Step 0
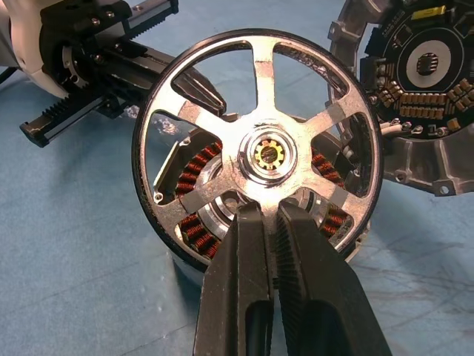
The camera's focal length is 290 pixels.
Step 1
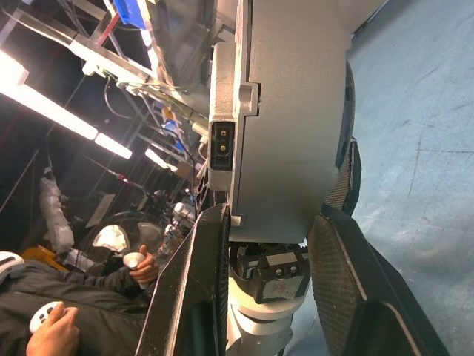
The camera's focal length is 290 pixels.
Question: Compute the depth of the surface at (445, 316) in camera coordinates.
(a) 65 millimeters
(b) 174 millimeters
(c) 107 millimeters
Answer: b

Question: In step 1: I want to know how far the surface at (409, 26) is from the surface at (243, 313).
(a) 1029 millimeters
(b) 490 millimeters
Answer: b

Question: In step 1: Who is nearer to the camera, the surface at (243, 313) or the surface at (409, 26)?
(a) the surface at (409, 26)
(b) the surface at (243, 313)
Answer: b

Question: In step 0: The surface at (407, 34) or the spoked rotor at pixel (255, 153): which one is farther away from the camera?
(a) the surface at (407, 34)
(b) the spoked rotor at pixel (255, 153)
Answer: a

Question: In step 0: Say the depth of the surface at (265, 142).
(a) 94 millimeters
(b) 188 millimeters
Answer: a

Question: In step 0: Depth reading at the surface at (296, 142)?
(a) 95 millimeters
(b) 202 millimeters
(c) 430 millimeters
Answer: a

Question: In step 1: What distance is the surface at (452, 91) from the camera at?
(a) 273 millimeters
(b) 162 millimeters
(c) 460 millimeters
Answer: a

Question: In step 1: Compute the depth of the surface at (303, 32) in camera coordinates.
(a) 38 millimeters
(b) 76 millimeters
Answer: b

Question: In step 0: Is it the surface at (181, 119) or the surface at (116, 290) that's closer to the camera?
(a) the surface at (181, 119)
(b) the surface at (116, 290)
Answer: a

